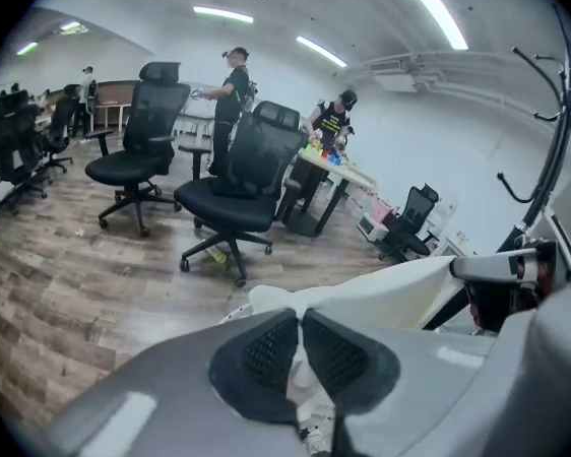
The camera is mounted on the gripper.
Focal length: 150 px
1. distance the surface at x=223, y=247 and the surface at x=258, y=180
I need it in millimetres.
approx. 545 millimetres
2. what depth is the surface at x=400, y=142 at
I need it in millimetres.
approx. 2291 millimetres
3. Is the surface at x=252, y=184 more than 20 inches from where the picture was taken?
yes
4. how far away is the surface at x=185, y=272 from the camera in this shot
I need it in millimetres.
approx. 805 millimetres
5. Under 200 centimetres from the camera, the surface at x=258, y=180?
yes
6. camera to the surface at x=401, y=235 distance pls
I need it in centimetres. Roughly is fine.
approx. 156 centimetres
